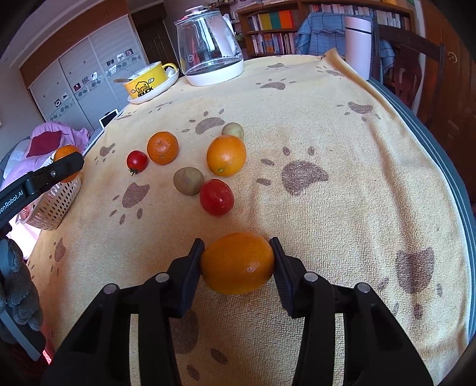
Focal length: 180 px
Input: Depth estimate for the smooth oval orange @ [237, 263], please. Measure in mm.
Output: I'd estimate 91 mm.
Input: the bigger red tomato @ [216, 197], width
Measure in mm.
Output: About 31 mm across.
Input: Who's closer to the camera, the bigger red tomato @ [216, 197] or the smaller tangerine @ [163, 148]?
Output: The bigger red tomato is closer.
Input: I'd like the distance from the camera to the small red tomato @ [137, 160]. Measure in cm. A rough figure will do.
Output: Close to 21 cm.
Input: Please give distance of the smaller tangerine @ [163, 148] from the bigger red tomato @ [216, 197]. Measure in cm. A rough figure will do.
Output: 11 cm
